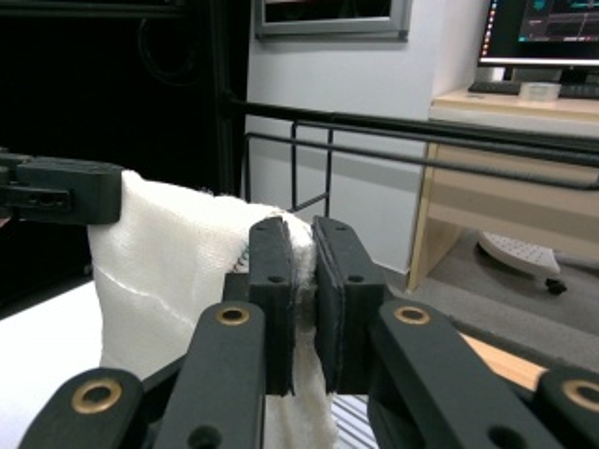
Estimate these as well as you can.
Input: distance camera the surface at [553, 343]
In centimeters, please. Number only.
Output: 141.9
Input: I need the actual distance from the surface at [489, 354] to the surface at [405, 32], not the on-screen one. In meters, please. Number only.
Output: 1.140
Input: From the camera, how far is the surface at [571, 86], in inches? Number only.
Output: 55.0
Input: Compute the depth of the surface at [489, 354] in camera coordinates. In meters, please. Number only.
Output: 0.488
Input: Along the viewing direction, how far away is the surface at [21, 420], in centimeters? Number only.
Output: 35.6
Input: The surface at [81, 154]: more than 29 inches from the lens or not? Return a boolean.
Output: true
